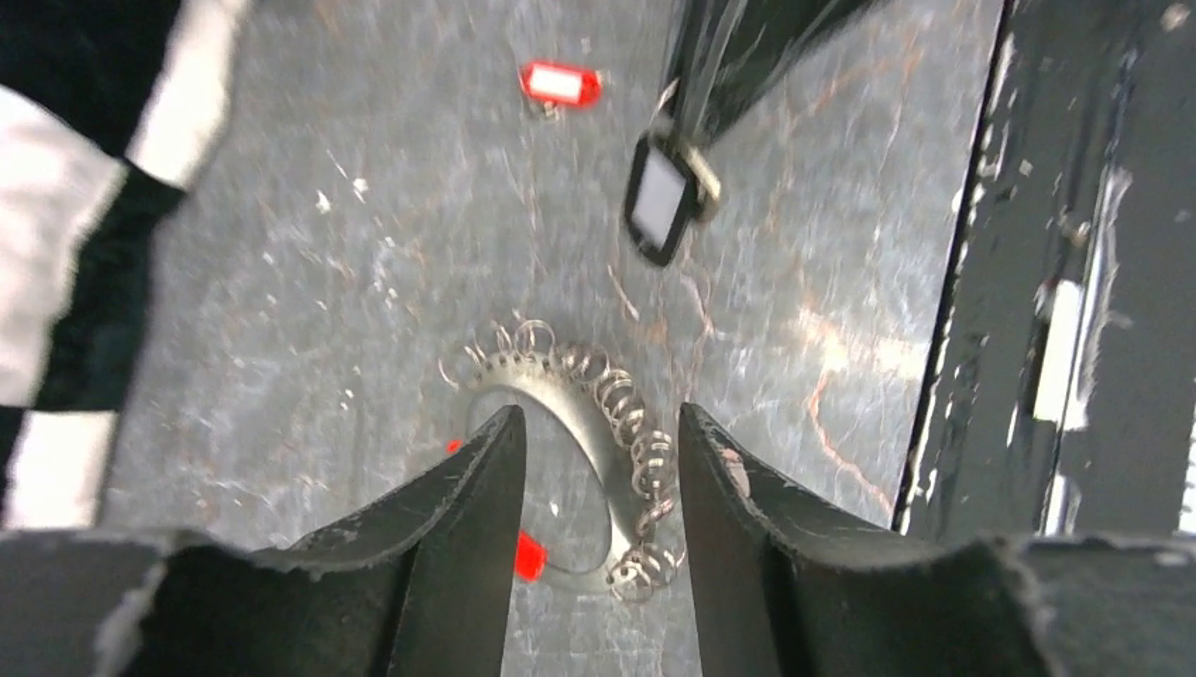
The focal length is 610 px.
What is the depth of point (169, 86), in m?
0.35
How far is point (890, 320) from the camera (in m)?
0.31
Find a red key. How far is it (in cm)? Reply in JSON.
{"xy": [562, 85], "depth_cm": 35.3}
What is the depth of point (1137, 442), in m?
0.28
